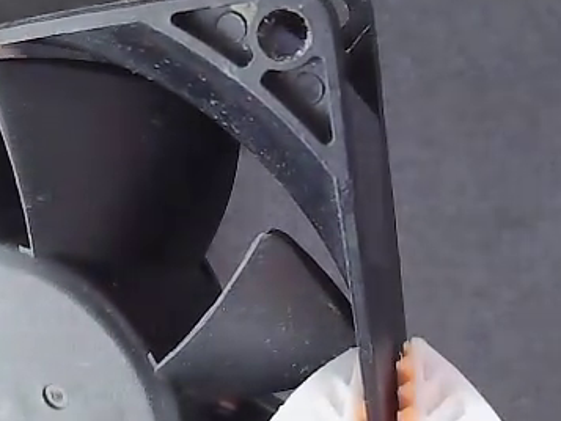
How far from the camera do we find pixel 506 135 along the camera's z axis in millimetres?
289

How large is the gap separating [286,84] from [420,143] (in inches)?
7.21

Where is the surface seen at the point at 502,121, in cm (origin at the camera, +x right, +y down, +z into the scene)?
(7.5, -3.1, 28.9)

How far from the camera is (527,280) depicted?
289 mm

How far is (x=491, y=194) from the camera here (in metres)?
0.292

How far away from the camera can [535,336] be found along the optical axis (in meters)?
0.288

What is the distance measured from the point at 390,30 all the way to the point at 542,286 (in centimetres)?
10.5

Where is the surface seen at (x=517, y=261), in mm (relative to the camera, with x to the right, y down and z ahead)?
(81, 18, 289)

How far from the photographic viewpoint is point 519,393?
29.1 centimetres

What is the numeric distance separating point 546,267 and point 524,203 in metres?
0.023

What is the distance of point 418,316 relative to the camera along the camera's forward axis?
0.303m

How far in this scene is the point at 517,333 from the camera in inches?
11.44

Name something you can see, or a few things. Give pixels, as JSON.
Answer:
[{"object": "fan", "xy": [132, 318]}]

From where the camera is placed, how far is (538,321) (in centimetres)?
28.8

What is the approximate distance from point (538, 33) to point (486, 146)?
44mm
